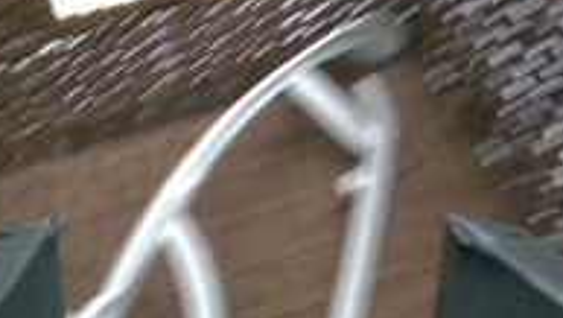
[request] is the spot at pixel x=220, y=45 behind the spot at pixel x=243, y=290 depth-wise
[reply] Yep
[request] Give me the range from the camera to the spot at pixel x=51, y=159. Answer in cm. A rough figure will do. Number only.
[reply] 31
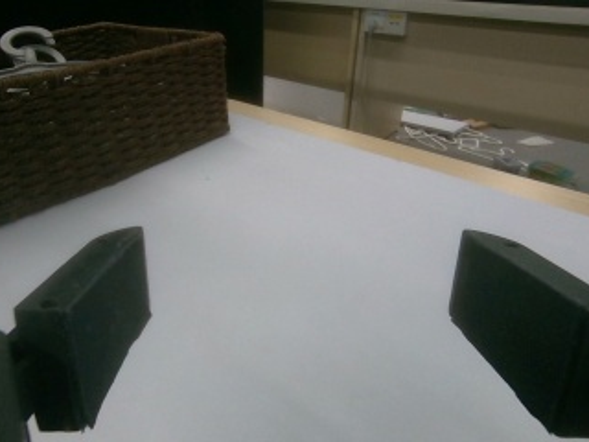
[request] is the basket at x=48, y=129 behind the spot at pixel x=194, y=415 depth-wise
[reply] Yep
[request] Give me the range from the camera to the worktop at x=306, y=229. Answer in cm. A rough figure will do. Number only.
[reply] 36
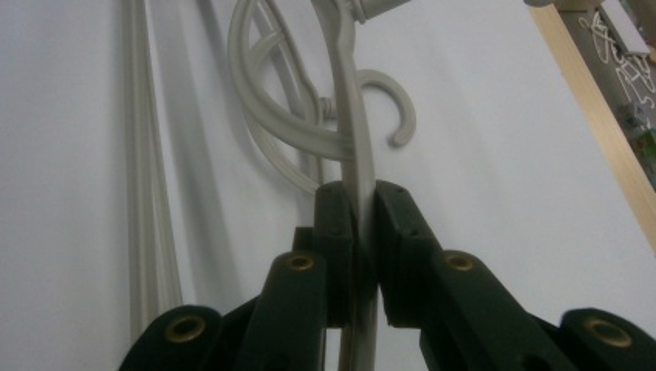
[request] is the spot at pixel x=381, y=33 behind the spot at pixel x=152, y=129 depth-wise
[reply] Yep
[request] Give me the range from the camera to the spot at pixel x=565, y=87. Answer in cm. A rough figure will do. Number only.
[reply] 35
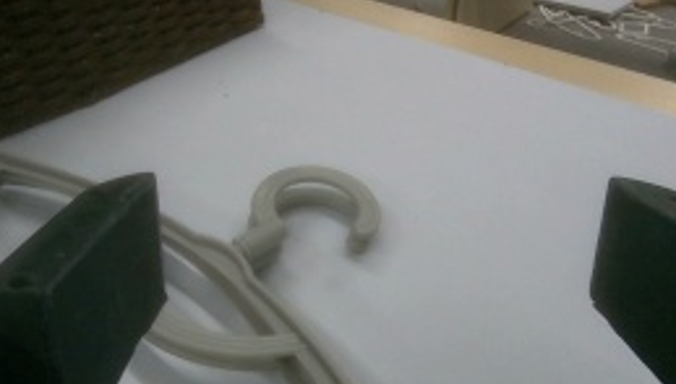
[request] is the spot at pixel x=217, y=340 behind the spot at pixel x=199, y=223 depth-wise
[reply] Nope
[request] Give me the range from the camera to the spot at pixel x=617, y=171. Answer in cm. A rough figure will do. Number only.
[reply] 34
